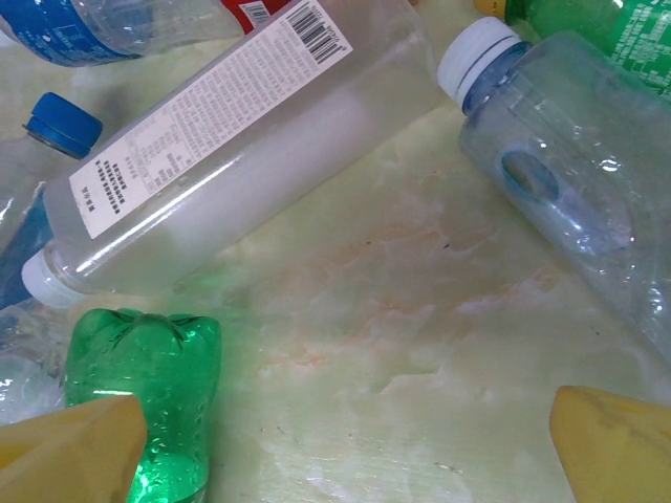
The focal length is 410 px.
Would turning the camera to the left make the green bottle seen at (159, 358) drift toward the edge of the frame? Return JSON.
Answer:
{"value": "no"}
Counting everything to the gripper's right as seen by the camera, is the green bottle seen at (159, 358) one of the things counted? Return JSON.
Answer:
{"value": "no"}
